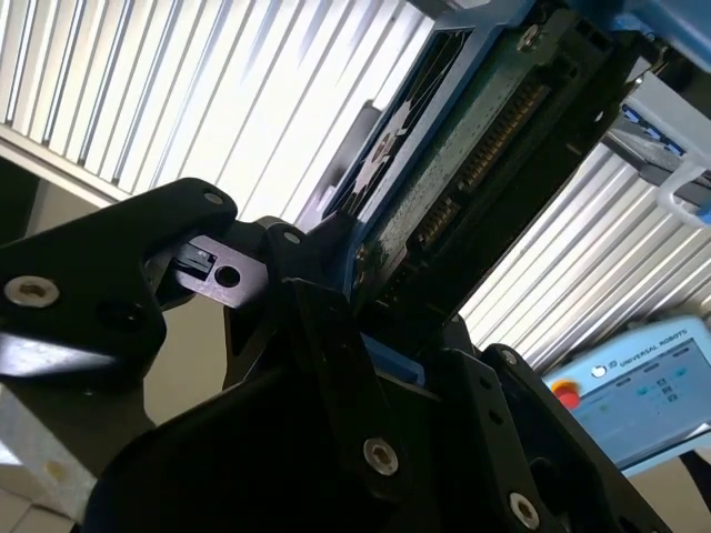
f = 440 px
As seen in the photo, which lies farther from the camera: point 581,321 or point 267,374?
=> point 581,321
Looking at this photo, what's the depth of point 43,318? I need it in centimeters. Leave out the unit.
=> 6.4
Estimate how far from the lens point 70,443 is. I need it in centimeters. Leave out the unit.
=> 5.9
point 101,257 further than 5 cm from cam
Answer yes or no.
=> yes
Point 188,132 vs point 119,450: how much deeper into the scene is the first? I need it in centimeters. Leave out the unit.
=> 41.4
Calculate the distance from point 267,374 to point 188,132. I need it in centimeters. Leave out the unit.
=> 45.6
